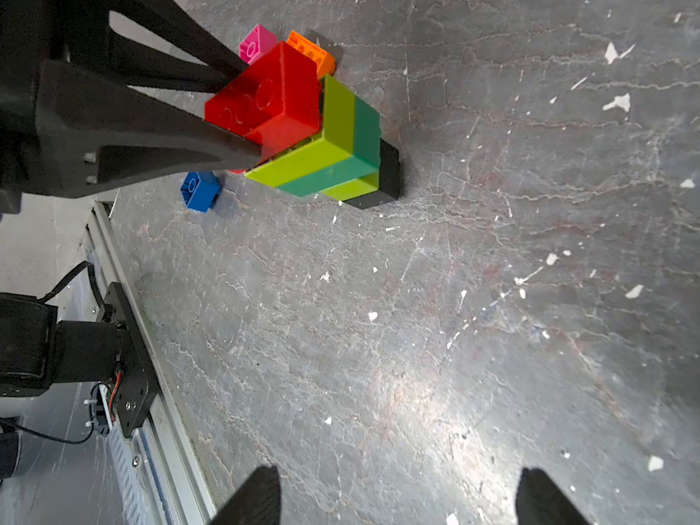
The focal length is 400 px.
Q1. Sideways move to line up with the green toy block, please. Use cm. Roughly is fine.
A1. 4 left

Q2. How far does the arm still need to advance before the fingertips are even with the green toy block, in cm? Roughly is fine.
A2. 12

